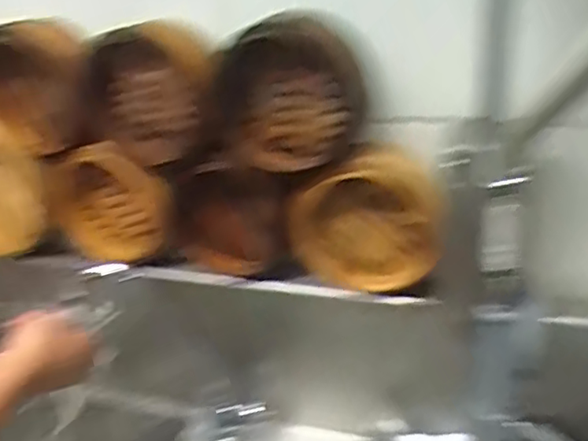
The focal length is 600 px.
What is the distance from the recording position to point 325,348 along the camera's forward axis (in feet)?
2.480

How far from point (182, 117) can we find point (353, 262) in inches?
9.22

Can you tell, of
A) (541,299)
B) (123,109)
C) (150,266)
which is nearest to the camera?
(541,299)

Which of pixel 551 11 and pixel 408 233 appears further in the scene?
pixel 408 233

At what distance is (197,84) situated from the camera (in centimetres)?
60.8

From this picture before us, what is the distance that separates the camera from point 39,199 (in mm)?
762

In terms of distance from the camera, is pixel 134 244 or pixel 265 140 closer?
pixel 265 140

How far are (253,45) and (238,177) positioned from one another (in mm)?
139

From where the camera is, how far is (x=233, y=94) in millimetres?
601

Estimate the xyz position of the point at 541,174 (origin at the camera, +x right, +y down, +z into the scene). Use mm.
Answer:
(214, -40, 518)

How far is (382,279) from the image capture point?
618 mm

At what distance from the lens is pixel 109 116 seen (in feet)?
2.217

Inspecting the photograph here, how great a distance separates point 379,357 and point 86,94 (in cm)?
45.3

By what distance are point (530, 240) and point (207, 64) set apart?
0.349 meters

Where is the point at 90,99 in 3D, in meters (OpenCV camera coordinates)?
(-0.224, -0.133, 0.658)

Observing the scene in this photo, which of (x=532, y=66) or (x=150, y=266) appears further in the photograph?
(x=150, y=266)

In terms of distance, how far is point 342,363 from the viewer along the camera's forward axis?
29.62 inches

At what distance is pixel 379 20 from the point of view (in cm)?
112.9

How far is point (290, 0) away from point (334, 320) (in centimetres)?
49.3

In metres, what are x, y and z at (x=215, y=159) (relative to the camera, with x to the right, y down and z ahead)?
(-0.081, -0.062, 0.614)

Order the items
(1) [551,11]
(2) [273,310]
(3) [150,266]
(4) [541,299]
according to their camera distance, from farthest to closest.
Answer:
(2) [273,310], (3) [150,266], (4) [541,299], (1) [551,11]

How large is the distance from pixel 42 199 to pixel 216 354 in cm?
37.3

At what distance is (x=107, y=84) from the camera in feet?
2.099
